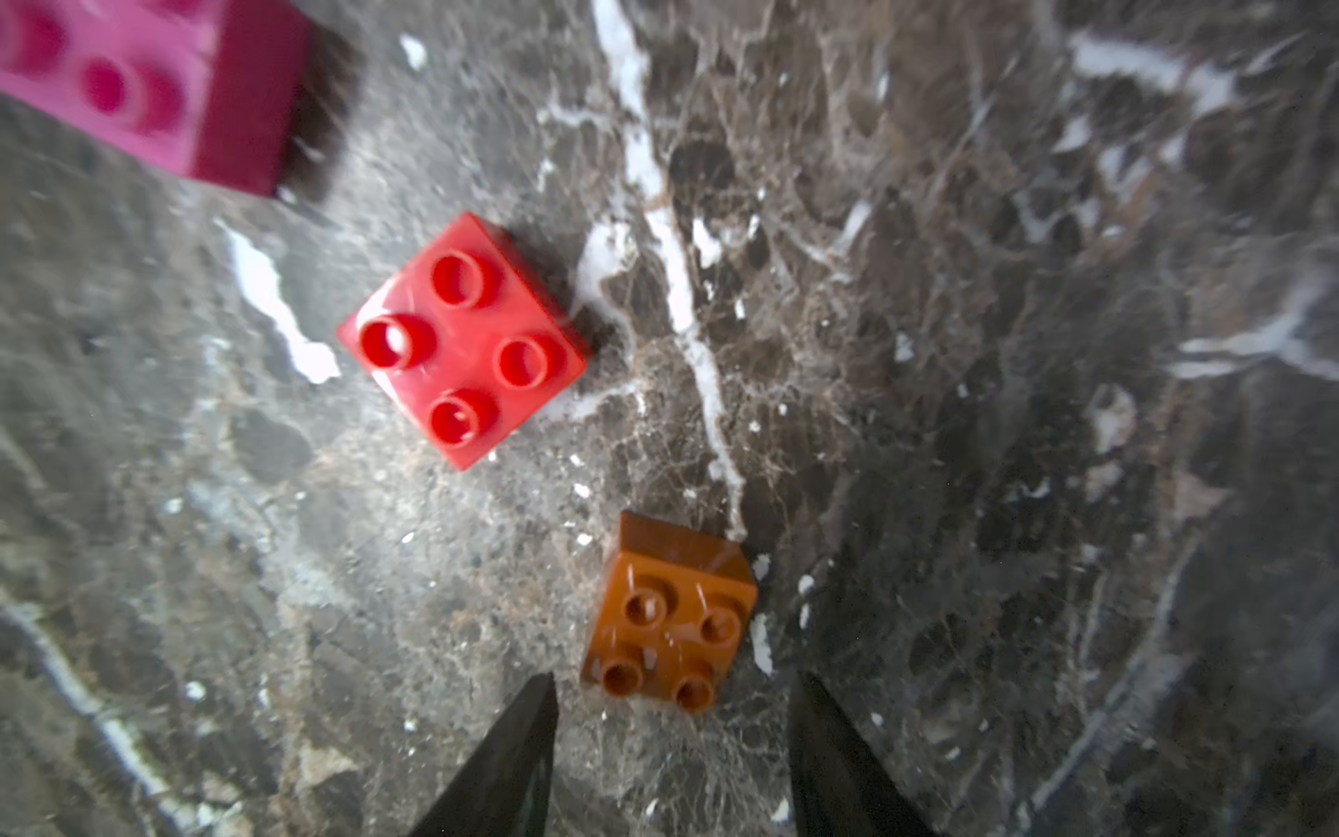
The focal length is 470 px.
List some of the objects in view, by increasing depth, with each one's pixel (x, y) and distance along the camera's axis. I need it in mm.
red toy brick: [465, 339], 84 mm
orange toy brick: [678, 605], 98 mm

